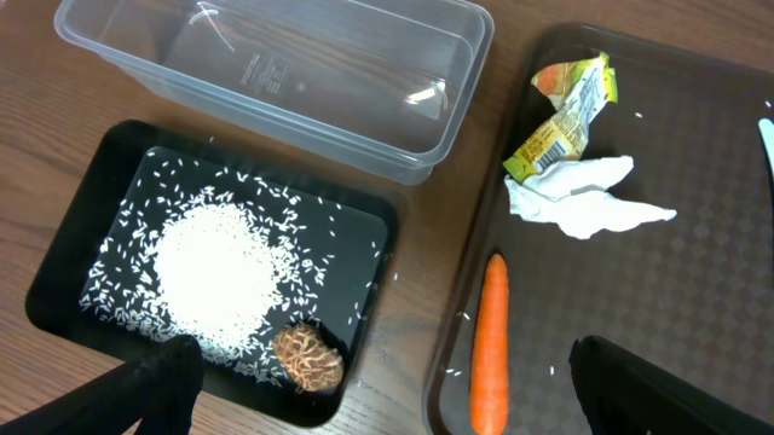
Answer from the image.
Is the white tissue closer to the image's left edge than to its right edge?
no

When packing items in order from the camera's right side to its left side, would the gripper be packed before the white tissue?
no

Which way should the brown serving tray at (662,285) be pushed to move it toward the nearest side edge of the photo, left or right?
right

